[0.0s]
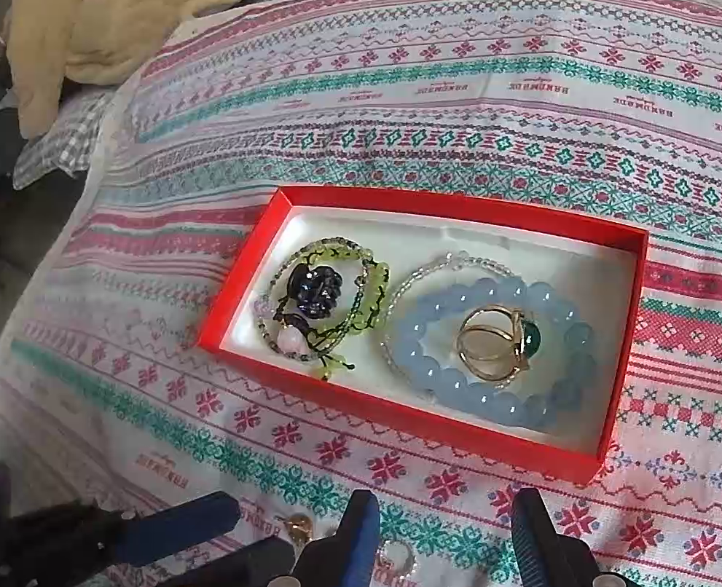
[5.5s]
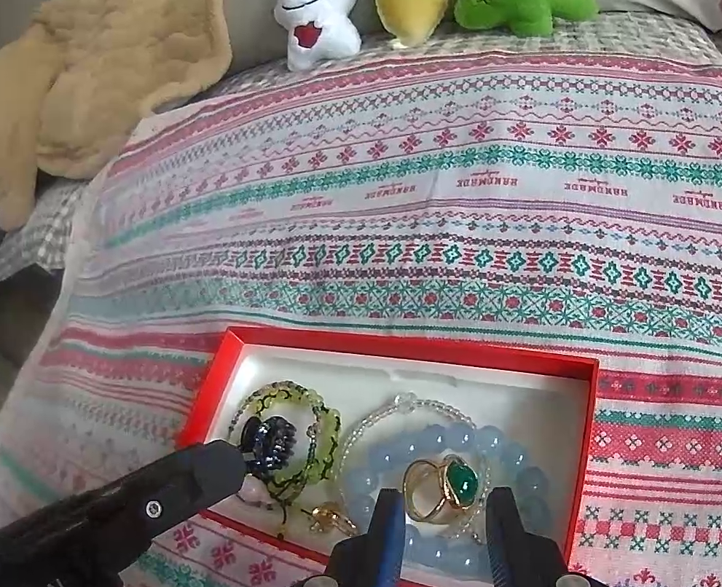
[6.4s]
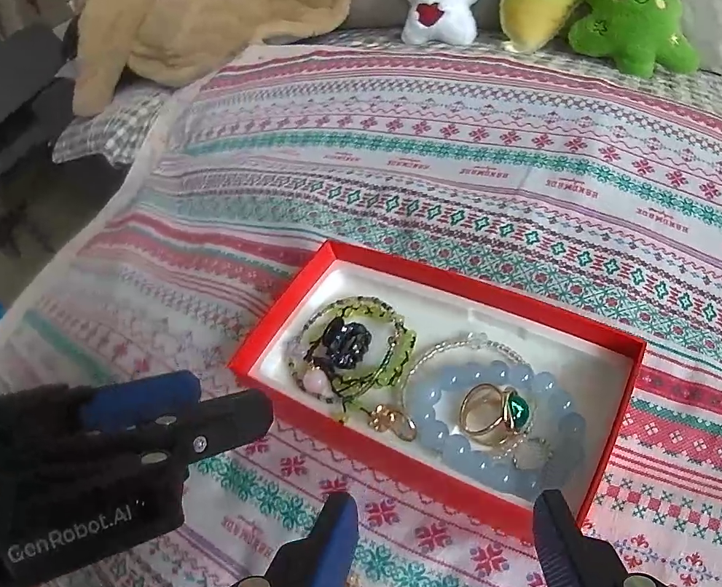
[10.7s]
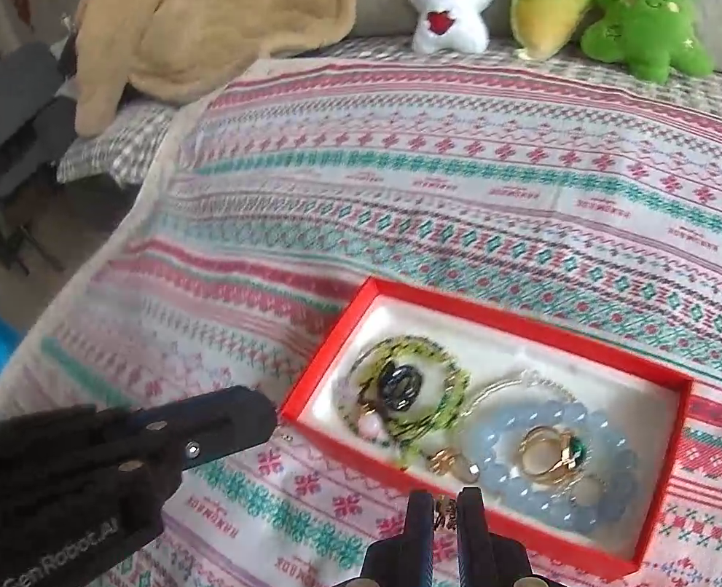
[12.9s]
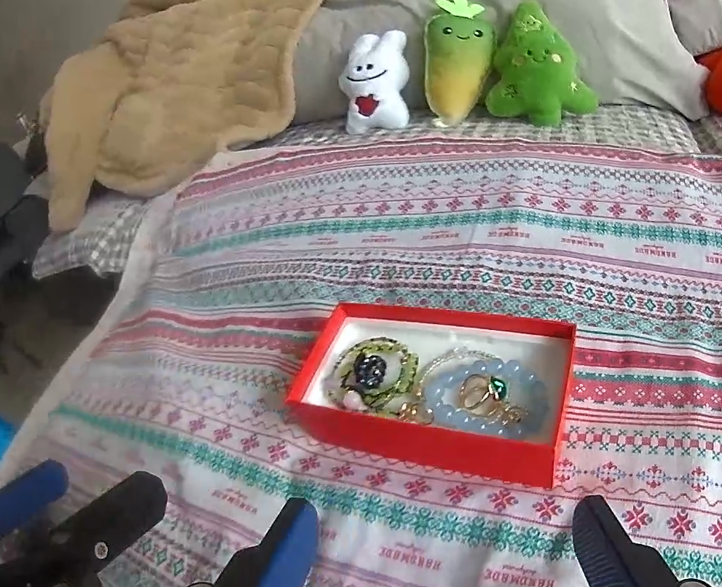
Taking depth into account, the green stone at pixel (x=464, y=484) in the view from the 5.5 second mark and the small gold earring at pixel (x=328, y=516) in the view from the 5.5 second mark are 5.7 centimetres apart.
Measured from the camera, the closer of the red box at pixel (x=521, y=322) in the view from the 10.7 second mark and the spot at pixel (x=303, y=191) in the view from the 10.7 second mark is the red box at pixel (x=521, y=322) in the view from the 10.7 second mark.
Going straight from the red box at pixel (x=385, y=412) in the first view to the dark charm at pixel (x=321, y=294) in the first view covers 6.1 centimetres.
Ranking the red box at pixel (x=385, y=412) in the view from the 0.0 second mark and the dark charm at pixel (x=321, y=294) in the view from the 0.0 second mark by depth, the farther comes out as the dark charm.
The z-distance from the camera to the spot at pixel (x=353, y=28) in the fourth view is 67.1 centimetres.
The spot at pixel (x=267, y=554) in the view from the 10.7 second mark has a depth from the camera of 21.6 centimetres.
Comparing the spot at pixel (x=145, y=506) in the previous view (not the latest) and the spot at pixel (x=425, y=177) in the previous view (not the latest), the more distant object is the spot at pixel (x=425, y=177) in the previous view (not the latest).
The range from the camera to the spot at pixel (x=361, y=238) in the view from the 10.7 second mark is 33.4 centimetres.
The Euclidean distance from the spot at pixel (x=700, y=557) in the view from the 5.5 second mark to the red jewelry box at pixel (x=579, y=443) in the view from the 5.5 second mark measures 7.8 centimetres.
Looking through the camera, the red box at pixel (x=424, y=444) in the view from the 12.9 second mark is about 26.1 centimetres away.
